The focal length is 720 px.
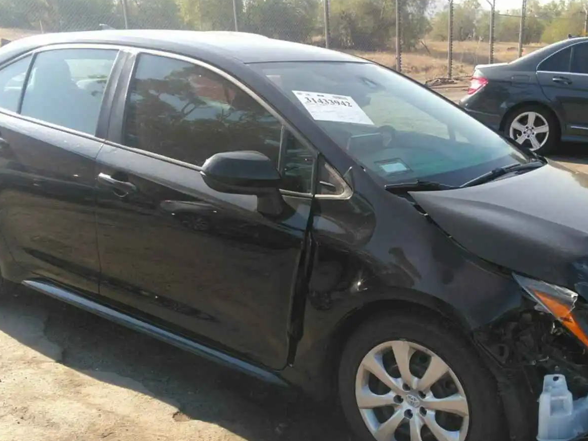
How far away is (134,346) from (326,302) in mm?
1660

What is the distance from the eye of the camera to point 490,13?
19267 mm

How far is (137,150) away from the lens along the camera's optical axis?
3.57 meters

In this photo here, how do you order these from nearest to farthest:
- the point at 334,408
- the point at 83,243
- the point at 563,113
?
the point at 334,408
the point at 83,243
the point at 563,113

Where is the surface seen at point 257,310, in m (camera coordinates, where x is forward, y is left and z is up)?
(3.10, 0.16, -0.39)

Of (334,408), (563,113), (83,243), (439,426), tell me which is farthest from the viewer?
(563,113)

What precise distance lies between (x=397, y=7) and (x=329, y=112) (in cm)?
1380

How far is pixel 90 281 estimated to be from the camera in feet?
12.6

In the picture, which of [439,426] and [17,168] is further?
[17,168]

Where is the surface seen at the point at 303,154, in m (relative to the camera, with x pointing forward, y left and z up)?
(3.05, -0.04, 0.27)

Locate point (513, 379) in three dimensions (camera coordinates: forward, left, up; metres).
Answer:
(2.39, -0.75, -0.55)

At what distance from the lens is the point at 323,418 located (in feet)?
10.9

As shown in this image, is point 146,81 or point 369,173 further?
point 146,81

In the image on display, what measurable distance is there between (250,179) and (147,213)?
28.5 inches

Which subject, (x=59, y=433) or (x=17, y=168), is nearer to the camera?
(x=59, y=433)

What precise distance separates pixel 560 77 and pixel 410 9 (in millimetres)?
26056

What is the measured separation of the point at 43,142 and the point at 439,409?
258 cm

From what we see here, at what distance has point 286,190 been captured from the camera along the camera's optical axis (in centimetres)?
304

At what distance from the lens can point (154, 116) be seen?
11.8 ft

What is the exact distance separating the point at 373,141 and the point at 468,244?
2.63 feet

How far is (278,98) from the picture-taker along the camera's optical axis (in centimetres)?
319

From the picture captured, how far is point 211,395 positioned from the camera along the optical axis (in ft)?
11.6

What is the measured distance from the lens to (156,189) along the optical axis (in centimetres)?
341
